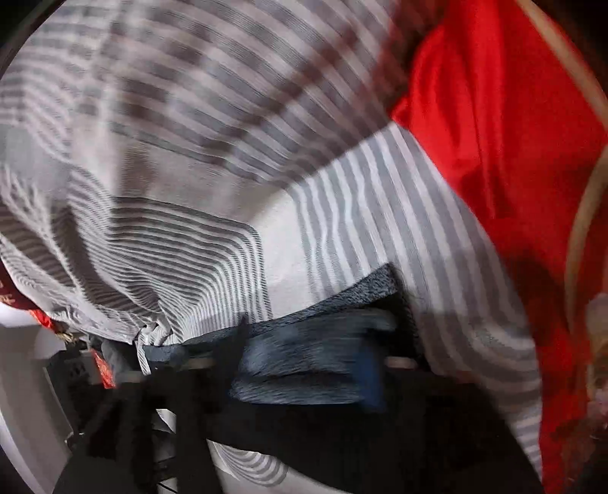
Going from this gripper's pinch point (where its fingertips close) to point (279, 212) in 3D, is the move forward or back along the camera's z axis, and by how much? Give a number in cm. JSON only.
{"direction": "forward", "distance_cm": 3.5}

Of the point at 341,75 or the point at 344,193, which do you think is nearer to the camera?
the point at 341,75

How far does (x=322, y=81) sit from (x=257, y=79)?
0.104 feet

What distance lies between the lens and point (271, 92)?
9.2 cm

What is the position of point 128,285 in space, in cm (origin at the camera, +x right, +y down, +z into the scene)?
(-22.8, 3.5, 25.0)

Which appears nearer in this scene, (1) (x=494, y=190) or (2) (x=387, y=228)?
(1) (x=494, y=190)

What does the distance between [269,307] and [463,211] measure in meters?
0.140

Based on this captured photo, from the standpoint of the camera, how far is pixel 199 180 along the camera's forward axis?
0.137 meters

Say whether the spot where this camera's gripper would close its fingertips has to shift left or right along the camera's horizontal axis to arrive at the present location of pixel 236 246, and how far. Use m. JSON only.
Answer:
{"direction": "left", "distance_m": 0.056}

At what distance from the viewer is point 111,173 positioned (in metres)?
0.103

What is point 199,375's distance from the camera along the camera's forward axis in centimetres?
7.1

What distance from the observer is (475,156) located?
0.071 m

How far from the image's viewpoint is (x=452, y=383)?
0.201 ft

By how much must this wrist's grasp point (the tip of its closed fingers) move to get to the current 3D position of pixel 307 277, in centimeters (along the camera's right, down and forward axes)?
(0.4, -2.5, 1.5)

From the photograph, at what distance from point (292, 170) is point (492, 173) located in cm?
12.3

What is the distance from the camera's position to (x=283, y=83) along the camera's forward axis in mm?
88

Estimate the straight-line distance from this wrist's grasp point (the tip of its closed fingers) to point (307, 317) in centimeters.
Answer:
1.0

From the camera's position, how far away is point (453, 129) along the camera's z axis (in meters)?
0.076

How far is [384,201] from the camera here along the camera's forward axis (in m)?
0.111

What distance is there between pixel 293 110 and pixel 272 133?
19mm

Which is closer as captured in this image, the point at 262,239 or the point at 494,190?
the point at 494,190

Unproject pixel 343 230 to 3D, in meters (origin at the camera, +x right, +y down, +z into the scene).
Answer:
(0.024, -0.016, 0.127)

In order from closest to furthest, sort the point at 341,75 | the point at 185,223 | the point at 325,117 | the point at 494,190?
1. the point at 494,190
2. the point at 341,75
3. the point at 325,117
4. the point at 185,223

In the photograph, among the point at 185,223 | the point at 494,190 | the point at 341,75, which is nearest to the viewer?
the point at 494,190

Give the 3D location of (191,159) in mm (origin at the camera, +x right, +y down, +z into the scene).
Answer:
(-63, -59, 118)

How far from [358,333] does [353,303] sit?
0.018 meters
